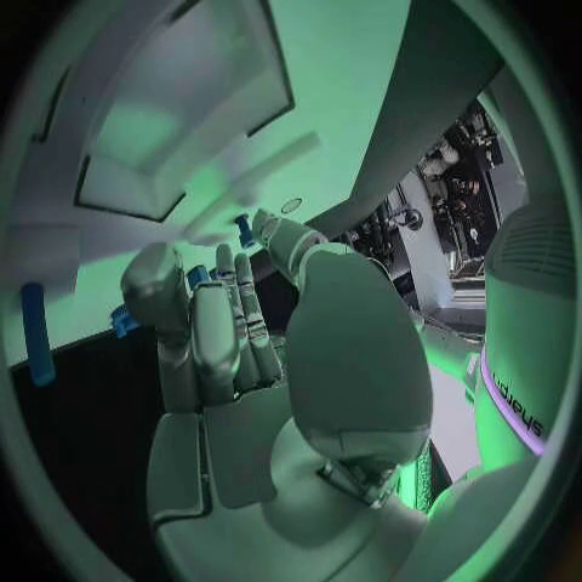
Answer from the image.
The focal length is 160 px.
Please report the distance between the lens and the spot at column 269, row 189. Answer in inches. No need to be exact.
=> 4 inches
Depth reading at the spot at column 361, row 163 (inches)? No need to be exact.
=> 6 inches
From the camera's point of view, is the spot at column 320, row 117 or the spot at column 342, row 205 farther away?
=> the spot at column 342, row 205
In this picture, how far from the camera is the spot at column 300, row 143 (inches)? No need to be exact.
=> 3 inches
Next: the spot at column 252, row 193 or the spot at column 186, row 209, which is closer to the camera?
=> the spot at column 186, row 209
